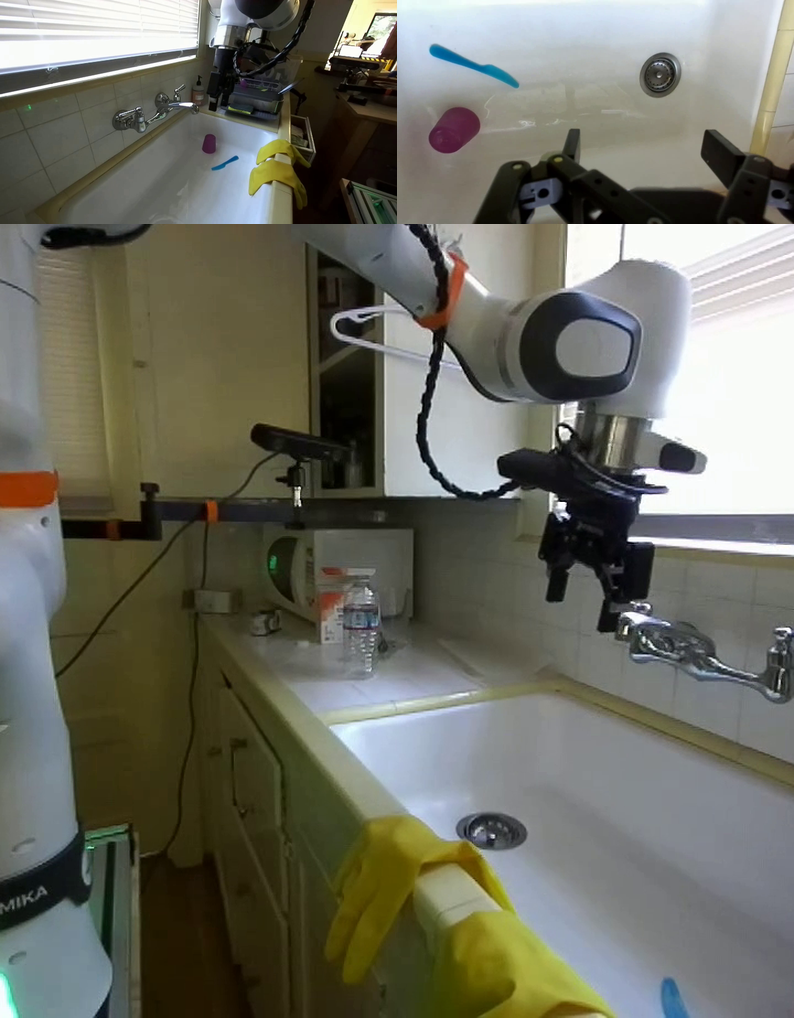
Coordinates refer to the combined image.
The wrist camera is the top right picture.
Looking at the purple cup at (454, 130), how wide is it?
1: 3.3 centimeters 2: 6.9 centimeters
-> 2
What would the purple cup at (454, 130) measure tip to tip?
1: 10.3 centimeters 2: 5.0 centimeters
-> 1
